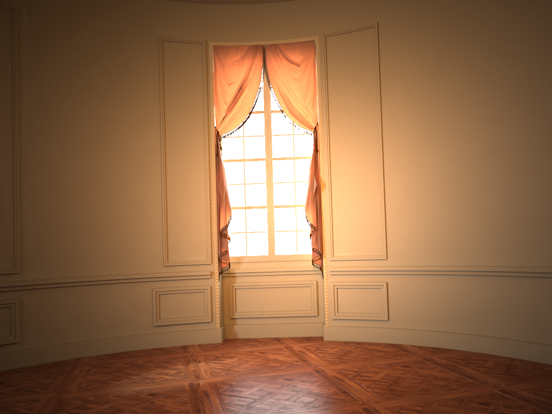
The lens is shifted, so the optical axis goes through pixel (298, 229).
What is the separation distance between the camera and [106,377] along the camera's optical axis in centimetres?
444

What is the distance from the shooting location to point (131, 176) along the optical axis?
18.7 ft

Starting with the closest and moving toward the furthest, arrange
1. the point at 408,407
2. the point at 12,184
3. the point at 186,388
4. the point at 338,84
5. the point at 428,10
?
the point at 408,407 < the point at 186,388 < the point at 12,184 < the point at 428,10 < the point at 338,84

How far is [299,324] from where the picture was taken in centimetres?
609

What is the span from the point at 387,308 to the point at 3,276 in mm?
4125

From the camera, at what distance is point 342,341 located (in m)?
5.72

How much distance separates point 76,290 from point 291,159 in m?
2.99

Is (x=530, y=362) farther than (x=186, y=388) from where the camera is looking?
Yes

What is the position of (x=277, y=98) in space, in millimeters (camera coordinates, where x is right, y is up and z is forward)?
(-256, 1648, 6051)

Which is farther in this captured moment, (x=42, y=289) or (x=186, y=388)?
(x=42, y=289)

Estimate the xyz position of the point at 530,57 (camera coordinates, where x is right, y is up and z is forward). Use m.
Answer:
(2.21, 1.62, 4.54)

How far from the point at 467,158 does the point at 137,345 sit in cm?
426

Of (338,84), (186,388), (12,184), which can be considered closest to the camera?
(186,388)

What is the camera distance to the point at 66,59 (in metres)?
5.39

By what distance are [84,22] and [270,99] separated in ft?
7.62

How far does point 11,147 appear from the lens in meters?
4.98

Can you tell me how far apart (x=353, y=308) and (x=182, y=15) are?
420cm

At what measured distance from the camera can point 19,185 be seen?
5017mm

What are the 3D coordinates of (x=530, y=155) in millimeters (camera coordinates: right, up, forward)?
(2211, 699, 4544)

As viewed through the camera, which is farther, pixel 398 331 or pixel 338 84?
pixel 338 84

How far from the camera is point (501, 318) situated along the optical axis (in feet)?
15.7

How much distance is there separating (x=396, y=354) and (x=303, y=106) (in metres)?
3.16

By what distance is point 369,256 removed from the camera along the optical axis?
5662mm
